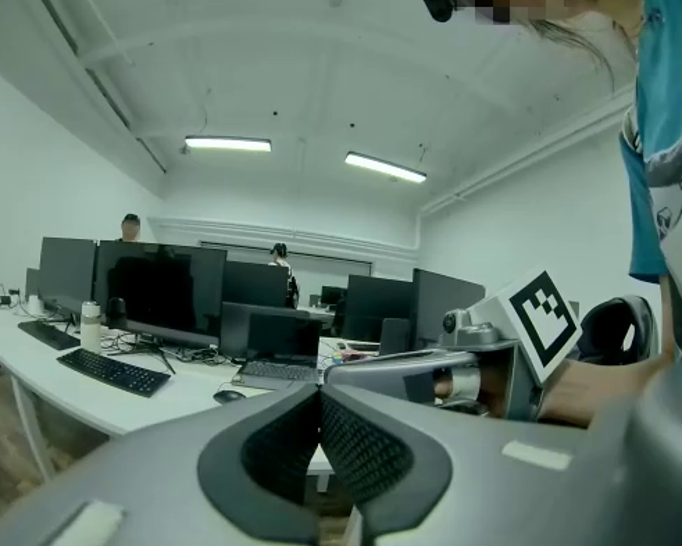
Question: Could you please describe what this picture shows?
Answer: It shows a white-walled office with desks, computer equipment and a few people, seen past a gripper's dark jaws.

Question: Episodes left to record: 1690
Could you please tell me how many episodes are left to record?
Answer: There are 1690 episodes left to record.

Question: The point at [228, 395] is it farther from camera than the spot at [220, 232]? (yes/no)
Answer: no

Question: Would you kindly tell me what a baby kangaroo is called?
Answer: A joey

Question: What's the z-distance of the spot at [243, 264] from the camera, in m? No need to be exact. Use a full sentence.
Answer: In camera coordinates, the spot at [243, 264] has a depth of 1.0 m.

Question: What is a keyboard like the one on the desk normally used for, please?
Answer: Typing on a computer

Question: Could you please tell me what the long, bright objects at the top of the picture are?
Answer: They are ceiling lights.

